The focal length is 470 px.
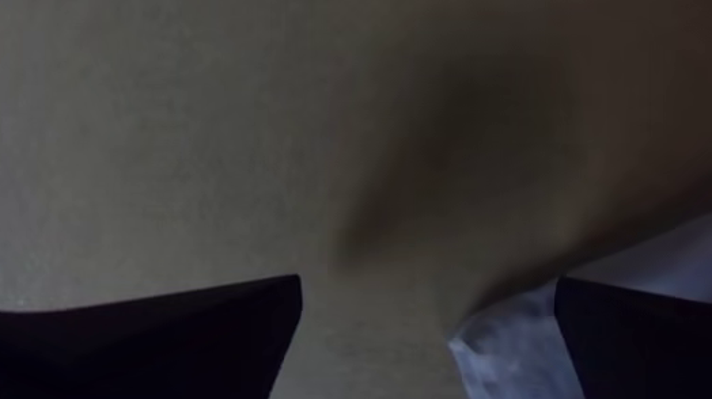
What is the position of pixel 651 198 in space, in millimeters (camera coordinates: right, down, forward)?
(90, 1, 124)

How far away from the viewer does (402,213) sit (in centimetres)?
13.2

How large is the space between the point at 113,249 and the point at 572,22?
0.173m

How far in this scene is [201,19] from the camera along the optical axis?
0.154 m

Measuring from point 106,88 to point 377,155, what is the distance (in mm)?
110

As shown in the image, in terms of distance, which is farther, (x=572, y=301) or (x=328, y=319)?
(x=328, y=319)

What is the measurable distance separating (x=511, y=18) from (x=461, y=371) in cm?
10.8

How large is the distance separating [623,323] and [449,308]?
5.9 cm

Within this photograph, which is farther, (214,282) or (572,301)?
(214,282)

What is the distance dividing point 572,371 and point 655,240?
45 mm

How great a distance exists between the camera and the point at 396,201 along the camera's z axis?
0.133 metres

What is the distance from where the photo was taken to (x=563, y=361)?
118mm

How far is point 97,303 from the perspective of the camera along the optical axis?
0.494 ft

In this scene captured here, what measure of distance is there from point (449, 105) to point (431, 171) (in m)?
0.021

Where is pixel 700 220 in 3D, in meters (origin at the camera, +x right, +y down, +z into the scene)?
(0.100, 0.008, 0.111)

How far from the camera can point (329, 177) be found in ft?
0.452

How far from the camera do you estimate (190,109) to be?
0.150 meters

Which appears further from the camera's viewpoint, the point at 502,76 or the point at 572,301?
the point at 502,76

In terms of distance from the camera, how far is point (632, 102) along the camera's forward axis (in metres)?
0.126

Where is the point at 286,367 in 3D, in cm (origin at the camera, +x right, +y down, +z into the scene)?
(-2.2, 5.0, 13.4)

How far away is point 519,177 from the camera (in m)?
0.128
